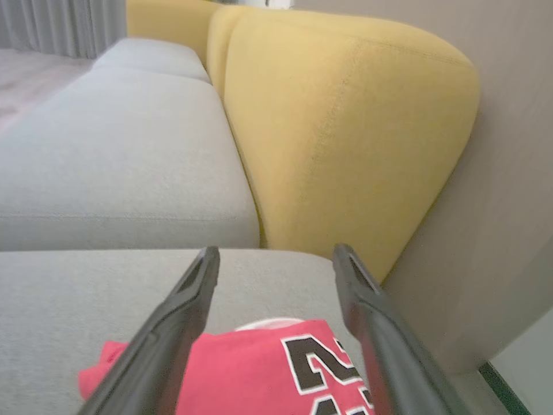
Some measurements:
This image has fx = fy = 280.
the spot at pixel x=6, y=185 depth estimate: 44.2 cm
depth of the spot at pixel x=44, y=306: 26.0 cm
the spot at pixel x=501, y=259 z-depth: 46.5 cm
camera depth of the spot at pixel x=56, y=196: 45.0 cm
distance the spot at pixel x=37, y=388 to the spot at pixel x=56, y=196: 34.4 cm
